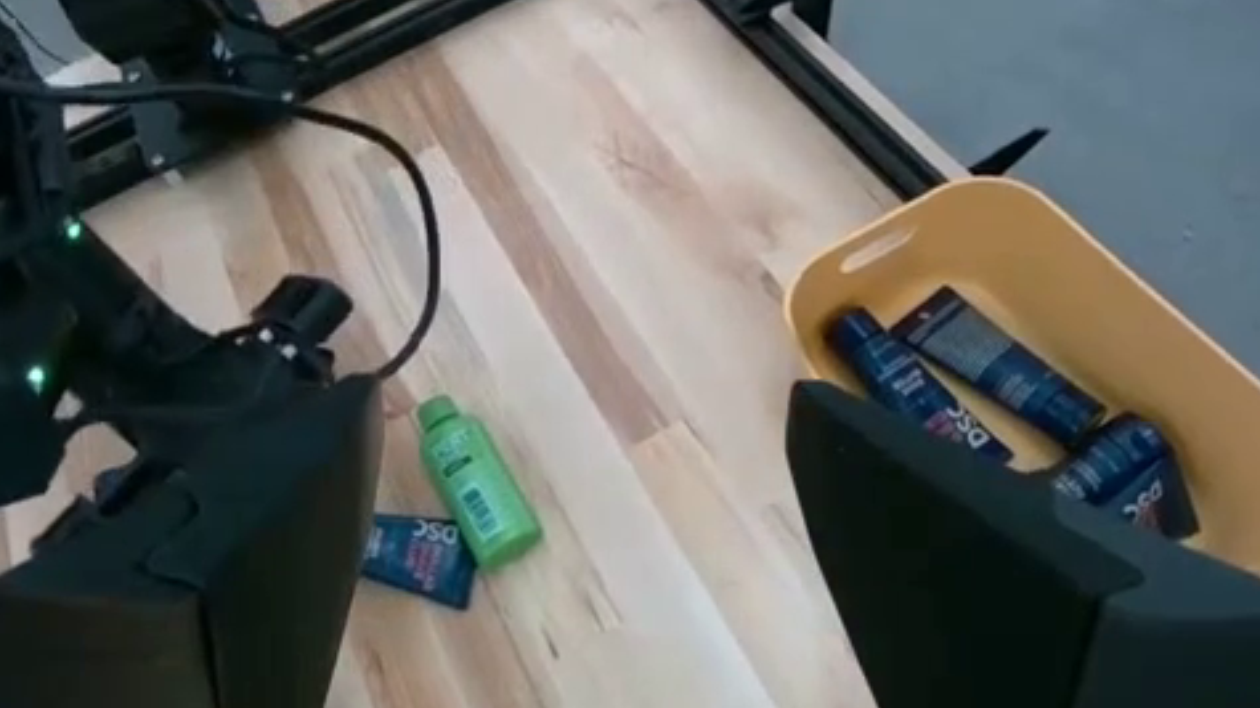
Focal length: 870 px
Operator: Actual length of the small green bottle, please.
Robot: Approximately 0.100 m.
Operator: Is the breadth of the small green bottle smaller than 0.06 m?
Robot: yes
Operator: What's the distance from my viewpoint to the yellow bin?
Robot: Estimated at 0.457 m.
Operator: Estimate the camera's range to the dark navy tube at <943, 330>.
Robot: It's roughly 0.465 m from the lens.
